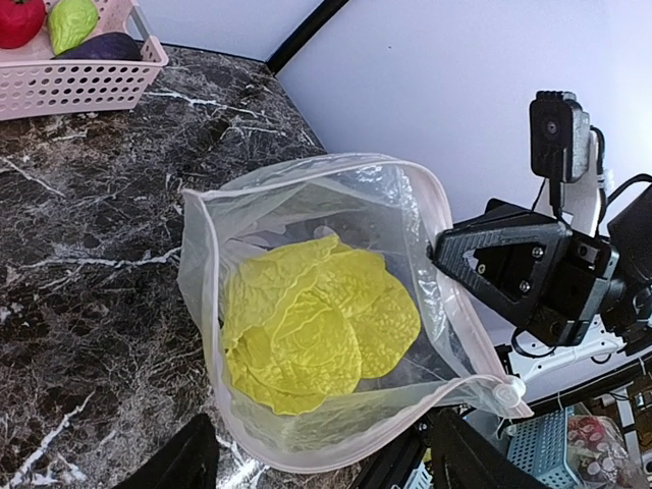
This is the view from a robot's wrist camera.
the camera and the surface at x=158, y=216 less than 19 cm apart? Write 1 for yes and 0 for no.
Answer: 0
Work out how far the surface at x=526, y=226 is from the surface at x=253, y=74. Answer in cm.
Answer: ~64.0 cm
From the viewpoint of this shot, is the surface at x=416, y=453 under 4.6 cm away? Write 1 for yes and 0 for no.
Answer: 0
